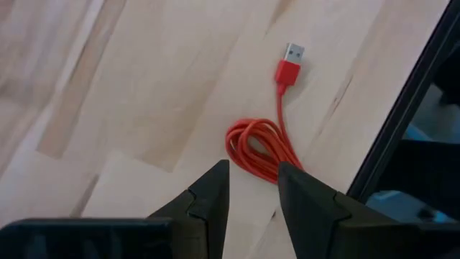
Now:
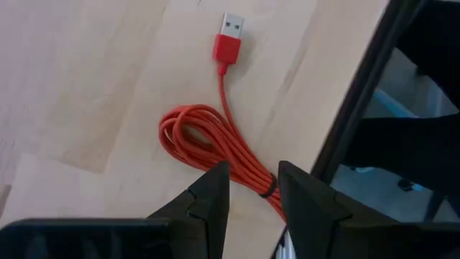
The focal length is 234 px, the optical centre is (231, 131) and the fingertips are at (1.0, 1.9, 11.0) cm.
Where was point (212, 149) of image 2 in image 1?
[269, 159]
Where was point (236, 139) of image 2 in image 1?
[289, 152]
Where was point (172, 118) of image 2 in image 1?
[239, 129]
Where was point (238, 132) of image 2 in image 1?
[290, 146]
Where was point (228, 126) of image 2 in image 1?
[282, 140]
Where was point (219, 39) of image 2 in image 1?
[282, 64]
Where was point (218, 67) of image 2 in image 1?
[277, 88]
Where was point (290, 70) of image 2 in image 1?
[338, 93]
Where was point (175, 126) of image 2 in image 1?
[242, 136]
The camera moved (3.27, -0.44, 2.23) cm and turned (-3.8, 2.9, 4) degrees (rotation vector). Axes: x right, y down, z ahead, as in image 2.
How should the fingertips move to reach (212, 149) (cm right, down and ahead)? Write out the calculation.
In image 1: (269, 159)
Lens distortion: small
Without the rotation = (269, 159) rotated by (3.8, -2.9, -4) degrees = (258, 141)
Disparity in x = 258 − 212 = 46 px
Pixels from centre = 258 − 231 = 27 px
Depth = (focal length × move right − pixels from centre × move ahead) / disparity = (234 × 3.27 − 27 × 2.23) / 46 = (765.18 − 60.21) / 46 = 704.97 / 46 = 15.3 cm
Right of the camera = (x − centre x) × depth / focal length = (212 − 231) × 15.3 / 234 = -1.2 cm
Down from the camera = (y − centre y) × depth / focal length = (149 − 131) × 15.3 / 234 = 1.2 cm
From the fingertips = (right, down, depth) − fingertips = (-1.2, 1.2, 15.3) − (1.0, 1.9, 11.0) = (-2.2, -0.7, 4.3) cm
Would the fingertips close on that exact spot? no
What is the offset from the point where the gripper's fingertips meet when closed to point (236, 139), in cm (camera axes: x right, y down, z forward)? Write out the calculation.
In image 1: (289, 152)
Lens distortion: small
Without the rotation = (289, 152) rotated by (3.8, -2.9, -4) degrees = (277, 133)
Disparity in x = 277 − 236 = 41 px
Pixels from centre = 277 − 231 = 46 px
Depth = (focal length × move right − pixels from centre × move ahead) / disparity = (234 × 3.27 − 46 × 2.23) / 41 = (765.18 − 102.58) / 41 = 662.6 / 41 = 16.2 cm
Right of the camera = (x − centre x) × depth / focal length = (236 − 231) × 16.2 / 234 = 0.3 cm
Down from the camera = (y − centre y) × depth / focal length = (139 − 131) × 16.2 / 234 = 0.6 cm
From the fingertips = (right, down, depth) − fingertips = (0.3, 0.6, 16.2) − (1.0, 1.9, 11.0) = (-0.7, -1.3, 5.2) cm
Would the fingertips close on that exact spot? no
